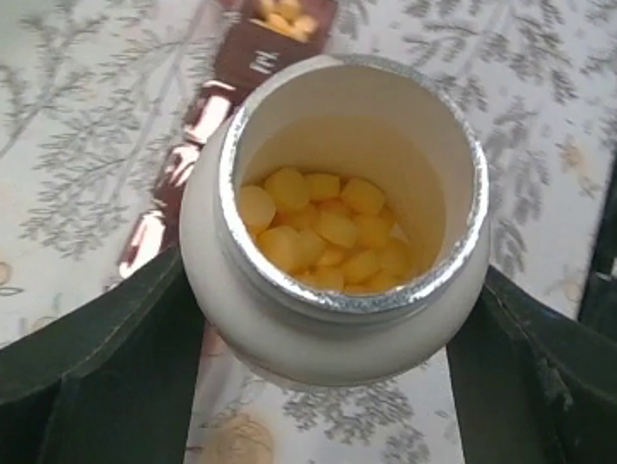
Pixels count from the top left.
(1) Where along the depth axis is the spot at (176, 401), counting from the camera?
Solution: 12.2cm
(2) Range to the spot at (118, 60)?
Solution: 28.2cm
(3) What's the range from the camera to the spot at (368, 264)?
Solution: 11.5cm
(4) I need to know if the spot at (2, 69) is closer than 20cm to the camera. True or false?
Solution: False
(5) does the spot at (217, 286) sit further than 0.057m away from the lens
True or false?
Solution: True
